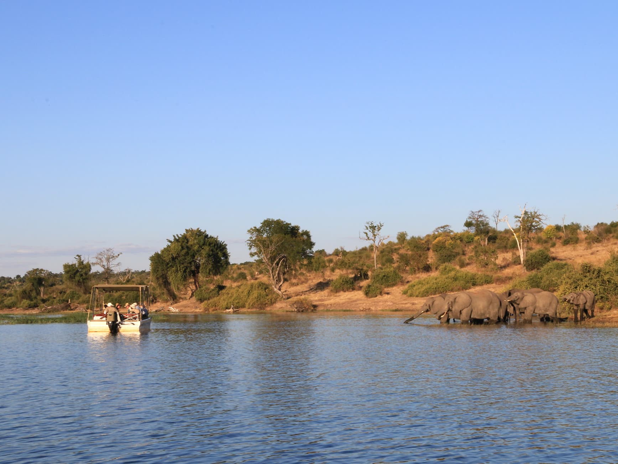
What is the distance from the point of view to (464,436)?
1359cm

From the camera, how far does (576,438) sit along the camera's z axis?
1321 centimetres

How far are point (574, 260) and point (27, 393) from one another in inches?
2281

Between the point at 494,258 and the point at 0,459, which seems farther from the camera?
the point at 494,258

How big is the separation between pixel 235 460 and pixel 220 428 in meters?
2.67

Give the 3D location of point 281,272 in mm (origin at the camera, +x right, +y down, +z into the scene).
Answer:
(-3172, 4788, 75382)

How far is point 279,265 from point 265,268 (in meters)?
3.96

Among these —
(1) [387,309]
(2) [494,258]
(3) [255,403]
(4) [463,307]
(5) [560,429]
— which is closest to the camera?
(5) [560,429]

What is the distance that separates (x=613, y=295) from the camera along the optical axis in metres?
41.0

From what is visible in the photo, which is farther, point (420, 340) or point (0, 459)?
point (420, 340)

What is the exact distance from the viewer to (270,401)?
17.8 m

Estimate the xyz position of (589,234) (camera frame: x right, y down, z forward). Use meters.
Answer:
(32.74, 0.32, 75.17)

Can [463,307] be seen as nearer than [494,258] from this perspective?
Yes

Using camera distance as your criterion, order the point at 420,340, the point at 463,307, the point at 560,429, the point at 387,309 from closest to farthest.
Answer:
the point at 560,429 < the point at 420,340 < the point at 463,307 < the point at 387,309

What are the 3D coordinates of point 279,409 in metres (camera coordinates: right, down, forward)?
(-0.78, 4.59, 16.69)

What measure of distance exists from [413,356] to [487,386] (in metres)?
6.96

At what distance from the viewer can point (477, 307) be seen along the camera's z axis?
41004mm

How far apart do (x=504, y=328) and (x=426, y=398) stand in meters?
21.8

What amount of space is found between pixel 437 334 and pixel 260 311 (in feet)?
114

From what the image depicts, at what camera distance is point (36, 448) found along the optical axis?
13232 mm

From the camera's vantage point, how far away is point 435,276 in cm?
6634

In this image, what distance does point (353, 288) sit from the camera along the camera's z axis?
71050mm

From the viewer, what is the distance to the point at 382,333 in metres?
36.6
